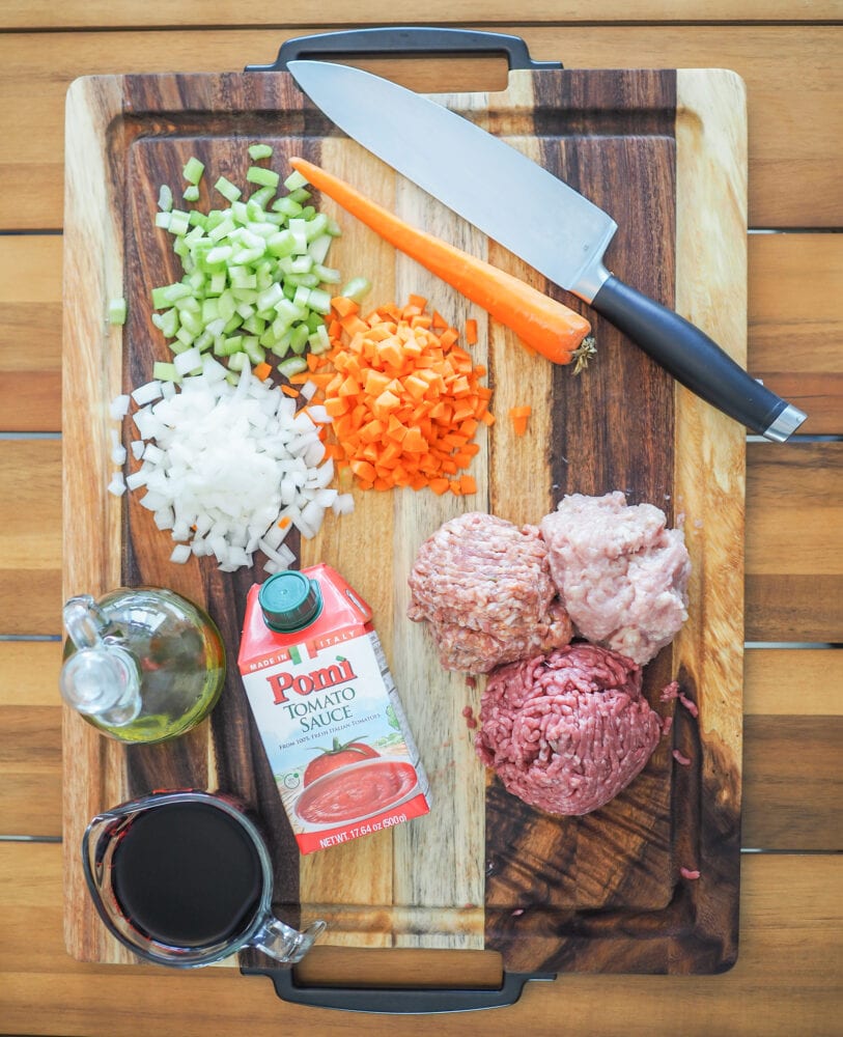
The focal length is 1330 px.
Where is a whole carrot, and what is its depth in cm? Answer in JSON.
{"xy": [465, 274], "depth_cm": 71.8}
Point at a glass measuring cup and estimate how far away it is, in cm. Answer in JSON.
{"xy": [186, 881], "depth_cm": 68.8}
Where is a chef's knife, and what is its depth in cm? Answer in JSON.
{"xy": [532, 227], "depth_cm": 71.6}
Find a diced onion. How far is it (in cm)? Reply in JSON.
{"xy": [231, 469], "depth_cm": 70.9}
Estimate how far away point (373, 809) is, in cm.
69.5
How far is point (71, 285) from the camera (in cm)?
73.6
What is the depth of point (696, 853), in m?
0.73
